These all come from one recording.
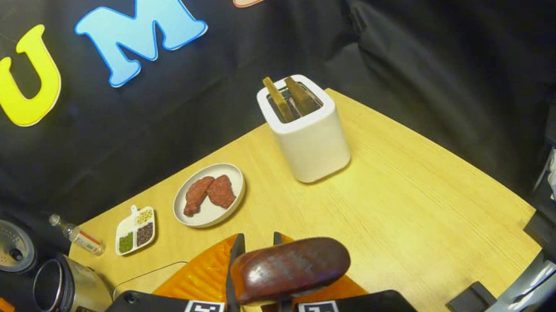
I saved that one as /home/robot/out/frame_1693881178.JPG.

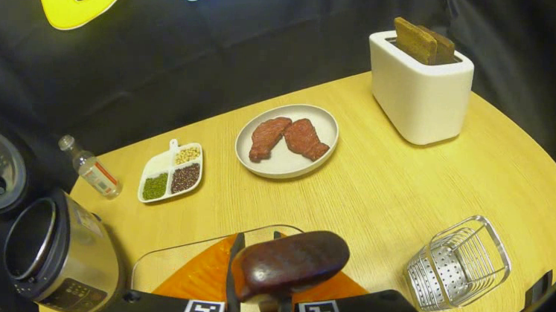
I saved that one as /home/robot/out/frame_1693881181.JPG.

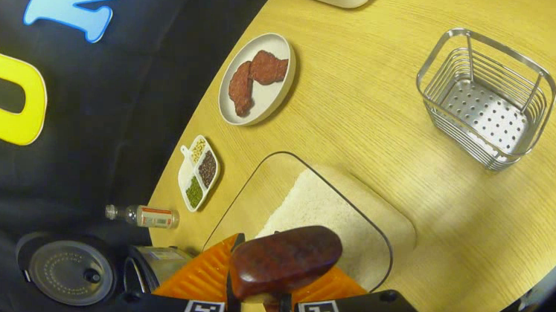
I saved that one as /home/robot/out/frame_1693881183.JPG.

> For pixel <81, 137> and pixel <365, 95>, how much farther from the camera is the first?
The distance from the camera to pixel <81, 137> exceeds that to pixel <365, 95> by 0.287 meters.
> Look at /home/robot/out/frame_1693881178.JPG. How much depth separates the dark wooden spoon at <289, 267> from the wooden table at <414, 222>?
The depth gap between the dark wooden spoon at <289, 267> and the farther wooden table at <414, 222> is 0.252 meters.
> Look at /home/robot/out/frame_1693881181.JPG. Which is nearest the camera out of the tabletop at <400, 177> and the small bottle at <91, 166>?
Of the tabletop at <400, 177> and the small bottle at <91, 166>, nearest the camera position is the tabletop.
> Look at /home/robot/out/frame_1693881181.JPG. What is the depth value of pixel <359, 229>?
Relative to the camera, pixel <359, 229> sits at a depth of 0.299 meters.
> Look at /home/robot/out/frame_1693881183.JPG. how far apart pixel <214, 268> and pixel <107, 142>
The vector from pixel <214, 268> to pixel <107, 142> has a length of 0.755 meters.
